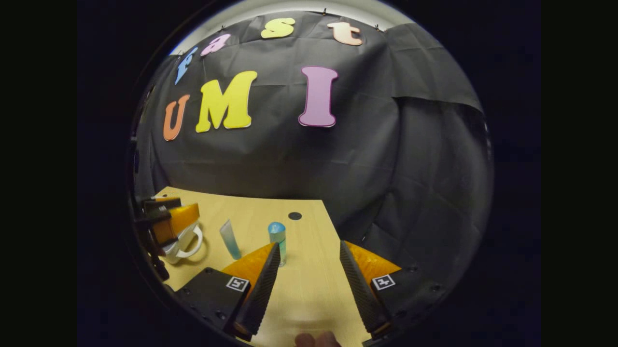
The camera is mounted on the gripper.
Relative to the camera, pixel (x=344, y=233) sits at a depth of 0.94 meters.
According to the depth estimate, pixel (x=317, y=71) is 0.55 meters from the camera.
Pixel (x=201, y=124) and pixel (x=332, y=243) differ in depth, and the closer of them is pixel (x=332, y=243).
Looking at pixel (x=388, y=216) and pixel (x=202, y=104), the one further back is pixel (x=388, y=216).
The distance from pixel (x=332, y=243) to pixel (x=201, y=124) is 0.87 meters.
